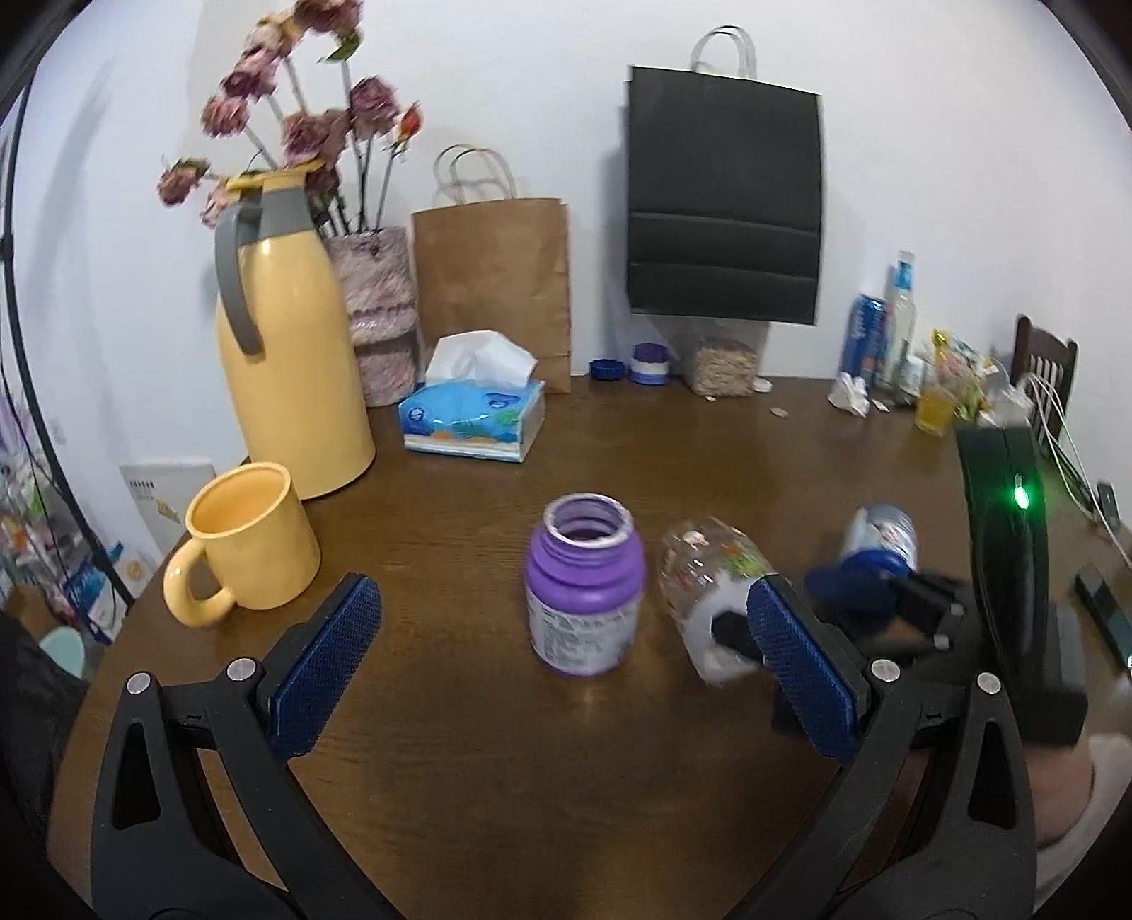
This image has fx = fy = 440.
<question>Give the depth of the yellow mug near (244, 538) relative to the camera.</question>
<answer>Roughly 22.8 cm.</answer>
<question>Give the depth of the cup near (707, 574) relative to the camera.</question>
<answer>Roughly 22.4 cm.</answer>
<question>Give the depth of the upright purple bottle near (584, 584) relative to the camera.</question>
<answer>Roughly 19.3 cm.</answer>
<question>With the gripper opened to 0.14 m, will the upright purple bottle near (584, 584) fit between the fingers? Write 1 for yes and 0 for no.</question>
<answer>1</answer>
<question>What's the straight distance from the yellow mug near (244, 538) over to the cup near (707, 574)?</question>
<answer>Somewhere around 28.9 cm.</answer>
